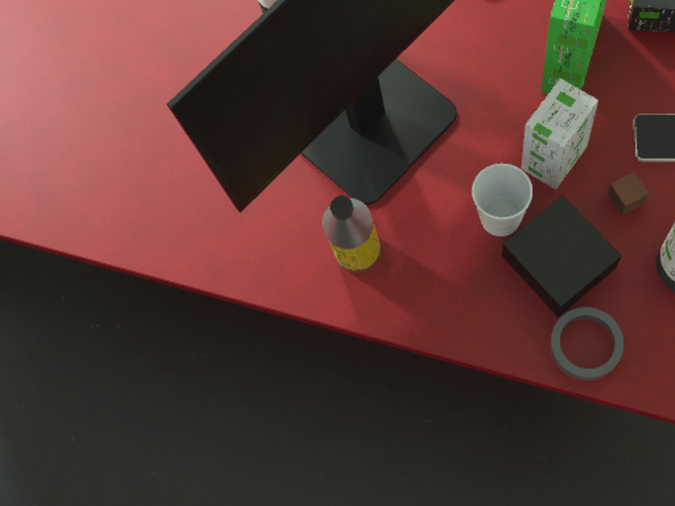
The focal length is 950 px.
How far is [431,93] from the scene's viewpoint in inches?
58.67

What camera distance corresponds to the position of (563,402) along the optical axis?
207.5 cm

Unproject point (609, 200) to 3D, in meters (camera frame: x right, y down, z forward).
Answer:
(0.407, -0.079, 1.404)

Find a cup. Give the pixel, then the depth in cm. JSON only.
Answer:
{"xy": [501, 197], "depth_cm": 141.5}

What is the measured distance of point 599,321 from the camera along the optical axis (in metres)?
1.341

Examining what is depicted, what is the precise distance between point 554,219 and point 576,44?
0.250 metres

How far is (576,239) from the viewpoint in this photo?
1330 mm

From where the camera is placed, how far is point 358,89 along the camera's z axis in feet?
4.382

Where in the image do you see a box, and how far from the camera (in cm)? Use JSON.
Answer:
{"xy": [560, 255], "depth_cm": 132.6}

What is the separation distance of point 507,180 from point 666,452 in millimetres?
950

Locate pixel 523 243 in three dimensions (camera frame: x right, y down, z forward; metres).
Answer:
(0.264, -0.013, 1.339)

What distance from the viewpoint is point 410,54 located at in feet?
5.014

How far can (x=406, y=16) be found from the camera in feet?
4.245

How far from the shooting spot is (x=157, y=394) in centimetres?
221.2

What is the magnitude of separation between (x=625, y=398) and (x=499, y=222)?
29.8 centimetres
